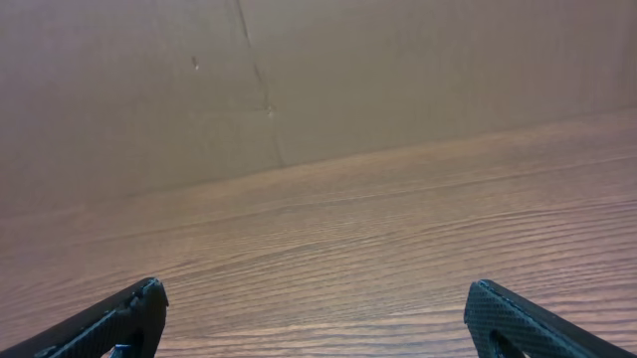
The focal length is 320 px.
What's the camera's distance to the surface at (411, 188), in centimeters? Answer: Roughly 48.7 cm.
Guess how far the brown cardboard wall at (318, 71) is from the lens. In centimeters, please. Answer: Somewhere near 56.8 cm.
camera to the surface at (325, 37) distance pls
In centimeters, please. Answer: Somewhere near 54.4 cm.
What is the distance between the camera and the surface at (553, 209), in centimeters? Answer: Estimated at 38.0 cm.
